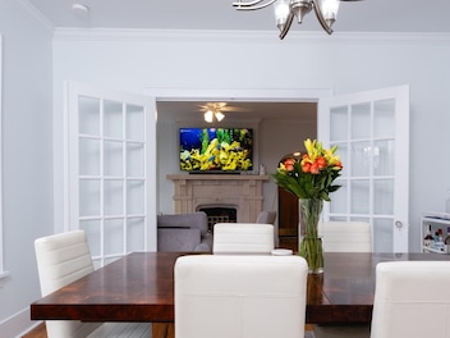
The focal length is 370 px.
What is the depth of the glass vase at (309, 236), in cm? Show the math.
Edge pixels: (310, 198), (311, 273)
Actual size ≈ 34.4 cm
Apparent size = √((311 − 310)² + (273 − 198)²) = 75 px
Depth = focal length × actual size / apparent size = 370 × 34.4 / 75 = 169.7 cm
